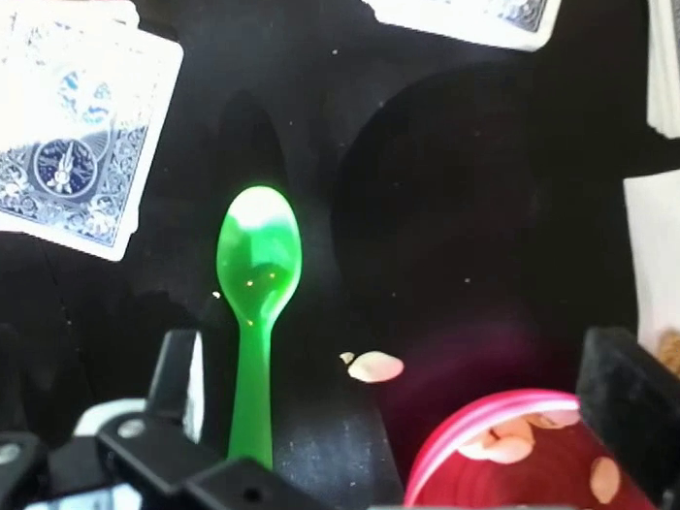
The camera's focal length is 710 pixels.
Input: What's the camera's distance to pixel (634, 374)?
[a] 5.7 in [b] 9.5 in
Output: [a] 5.7 in
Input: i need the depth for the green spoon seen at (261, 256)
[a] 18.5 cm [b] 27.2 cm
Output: [b] 27.2 cm
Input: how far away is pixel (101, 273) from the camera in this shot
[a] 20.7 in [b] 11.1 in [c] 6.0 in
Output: [b] 11.1 in
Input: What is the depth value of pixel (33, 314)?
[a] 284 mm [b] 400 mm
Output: [a] 284 mm
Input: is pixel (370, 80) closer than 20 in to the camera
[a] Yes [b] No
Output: [a] Yes
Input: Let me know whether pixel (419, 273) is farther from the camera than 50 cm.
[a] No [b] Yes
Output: [a] No
